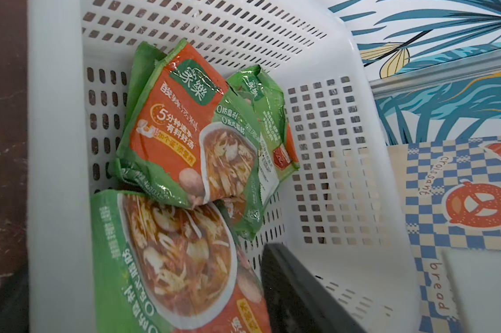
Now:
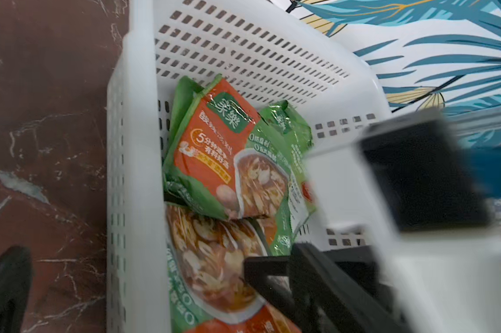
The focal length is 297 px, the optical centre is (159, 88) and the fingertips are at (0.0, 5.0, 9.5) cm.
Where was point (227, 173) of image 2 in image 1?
[192, 154]
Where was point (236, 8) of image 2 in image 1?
out of view
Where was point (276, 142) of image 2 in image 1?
[244, 113]
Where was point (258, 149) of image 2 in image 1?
[226, 122]
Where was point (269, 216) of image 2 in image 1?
[236, 195]
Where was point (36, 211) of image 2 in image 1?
out of view
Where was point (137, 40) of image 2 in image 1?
out of view
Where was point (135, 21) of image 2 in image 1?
out of view
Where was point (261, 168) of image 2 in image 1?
[229, 143]
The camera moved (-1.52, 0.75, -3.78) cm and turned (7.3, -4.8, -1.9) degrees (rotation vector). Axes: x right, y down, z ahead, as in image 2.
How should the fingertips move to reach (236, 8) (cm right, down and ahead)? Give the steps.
Same point in image 1: out of view, so can't triangulate
Depth ≈ 21.3 cm
Right of the camera ≈ 5.5 cm
Down from the camera ≈ -5.4 cm
Offset = (right, down, depth) - fingertips = (5.5, -5.4, 21.3) - (0.0, 5.0, 9.5) = (5.5, -10.4, 11.8) cm
Between the fingers? no
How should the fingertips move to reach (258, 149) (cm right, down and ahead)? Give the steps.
Same point in image 1: (226, 122)
Lens distortion: small, but non-square pixels can throw off triangulation
Depth ≈ 27.2 cm
Right of the camera ≈ 9.1 cm
Down from the camera ≈ 5.2 cm
Offset = (right, down, depth) - fingertips = (9.1, 5.2, 27.2) - (0.0, 5.0, 9.5) = (9.1, 0.2, 17.7) cm
Between the fingers? no
